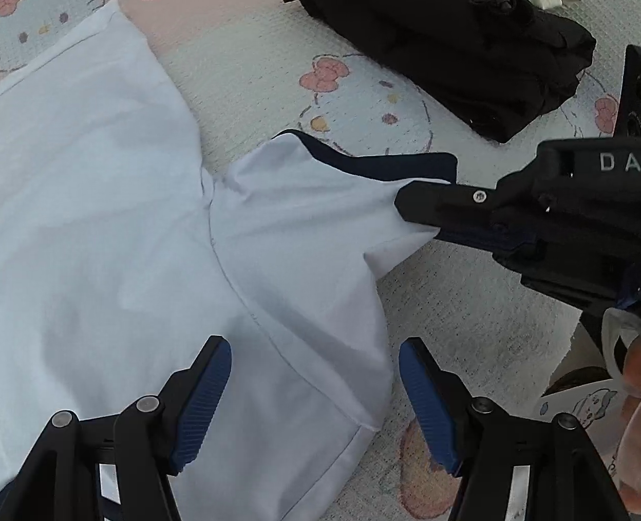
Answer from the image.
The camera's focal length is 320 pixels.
Measured from the camera, the cartoon-print blanket at [236, 40] is 0.236 metres away.
The distance separating the cartoon-print blanket at [236, 40] and the spot at [359, 74] is roughly 0.122 metres.
The spot at [359, 74] lies at roughly 0.235 metres from the camera.
Seen from the camera, the white T-shirt at [60, 235] lies at a depth of 0.142 metres.
The white T-shirt at [60, 235] and the spot at [168, 282] are 0.085 metres apart.
The spot at [336, 347] is at a depth of 0.135 metres.
